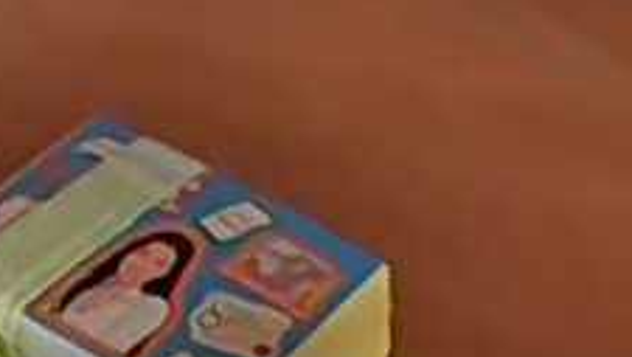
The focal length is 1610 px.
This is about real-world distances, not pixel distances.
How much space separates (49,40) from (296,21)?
7.8cm

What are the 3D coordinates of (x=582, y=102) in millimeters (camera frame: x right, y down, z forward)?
(77, -22, 467)

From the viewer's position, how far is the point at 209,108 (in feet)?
1.58

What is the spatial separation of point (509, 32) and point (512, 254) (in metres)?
0.10

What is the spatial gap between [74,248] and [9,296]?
2.1cm

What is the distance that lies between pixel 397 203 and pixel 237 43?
90 mm

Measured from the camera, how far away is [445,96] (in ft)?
1.56

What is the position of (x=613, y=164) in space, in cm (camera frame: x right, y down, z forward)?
(8.2, -0.4, 44.4)

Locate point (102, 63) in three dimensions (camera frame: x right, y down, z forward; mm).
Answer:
(-66, -35, 499)

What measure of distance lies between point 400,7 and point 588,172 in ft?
0.32

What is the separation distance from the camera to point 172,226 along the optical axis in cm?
38.2

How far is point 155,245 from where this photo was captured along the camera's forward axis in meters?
0.38

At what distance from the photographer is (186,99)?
1.590 feet

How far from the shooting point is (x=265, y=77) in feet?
1.60

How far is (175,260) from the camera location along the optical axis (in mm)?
373

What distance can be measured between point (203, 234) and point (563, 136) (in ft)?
0.41

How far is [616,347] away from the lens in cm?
39.4

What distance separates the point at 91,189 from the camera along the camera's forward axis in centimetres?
39.3
